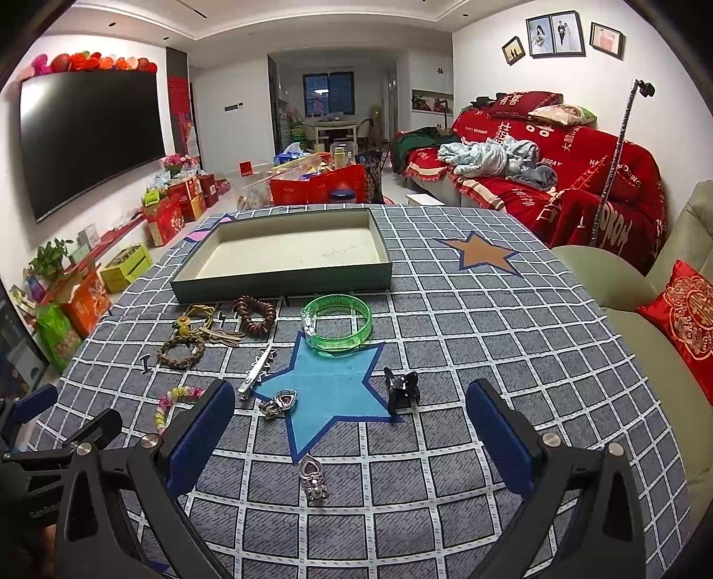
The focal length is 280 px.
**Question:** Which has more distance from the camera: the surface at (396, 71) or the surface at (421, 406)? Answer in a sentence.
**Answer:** The surface at (396, 71) is deeper.

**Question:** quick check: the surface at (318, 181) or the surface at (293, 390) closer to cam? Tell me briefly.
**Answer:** Should be the surface at (293, 390).

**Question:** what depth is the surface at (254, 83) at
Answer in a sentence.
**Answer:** It's roughly 333.3 cm from the lens.

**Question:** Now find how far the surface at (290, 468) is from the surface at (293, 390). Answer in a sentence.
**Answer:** The distance is about 7.0 cm.

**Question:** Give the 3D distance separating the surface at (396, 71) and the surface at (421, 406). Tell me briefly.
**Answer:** Somewhere around 589.8 cm.

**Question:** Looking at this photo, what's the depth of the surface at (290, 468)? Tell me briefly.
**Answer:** Around 16.8 cm.

